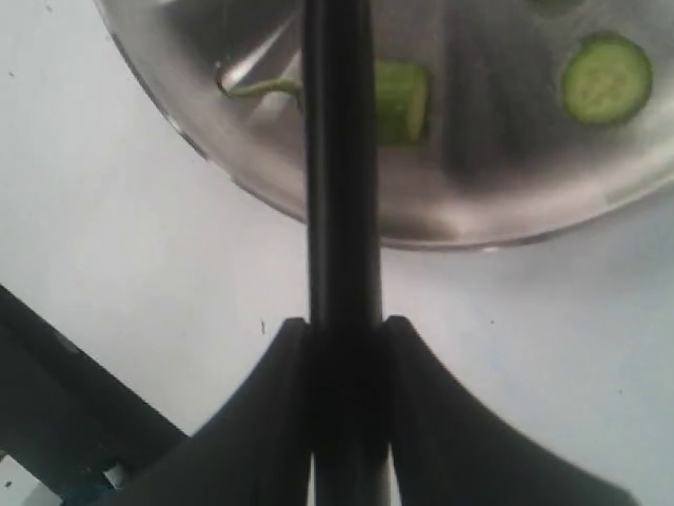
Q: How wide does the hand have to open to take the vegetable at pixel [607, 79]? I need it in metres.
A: Just about 0.028 m.
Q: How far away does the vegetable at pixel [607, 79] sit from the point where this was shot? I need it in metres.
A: It's about 0.172 m away.
